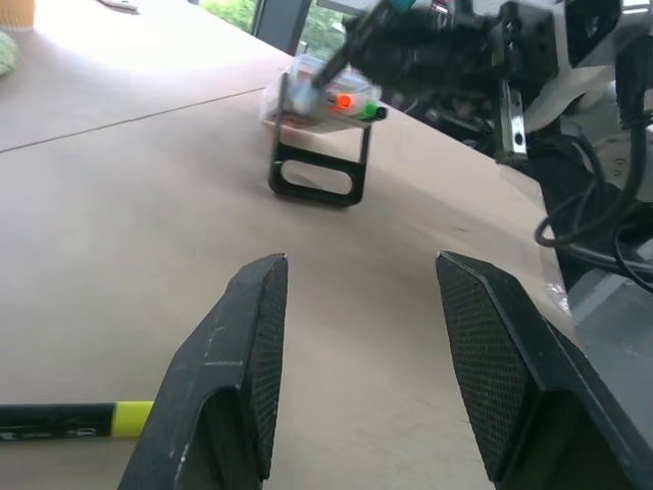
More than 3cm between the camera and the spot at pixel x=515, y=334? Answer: Yes
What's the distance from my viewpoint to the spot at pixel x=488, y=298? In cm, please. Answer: 7.4cm
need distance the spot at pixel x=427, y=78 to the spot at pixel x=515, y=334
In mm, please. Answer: 199mm
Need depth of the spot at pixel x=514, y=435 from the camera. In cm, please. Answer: 6.4cm
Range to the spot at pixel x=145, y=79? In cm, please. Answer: 37.1cm
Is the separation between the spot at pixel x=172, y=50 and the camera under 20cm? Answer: No
